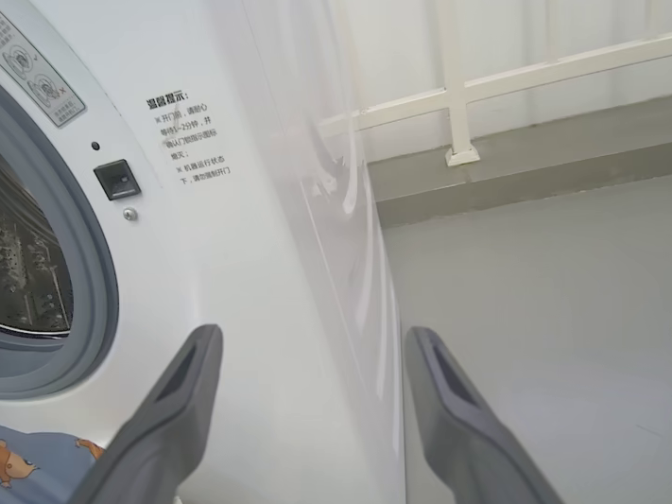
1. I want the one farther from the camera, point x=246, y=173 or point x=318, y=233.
Point x=318, y=233
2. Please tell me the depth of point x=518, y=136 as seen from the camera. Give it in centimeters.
121.3 cm
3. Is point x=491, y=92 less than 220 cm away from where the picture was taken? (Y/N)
Y
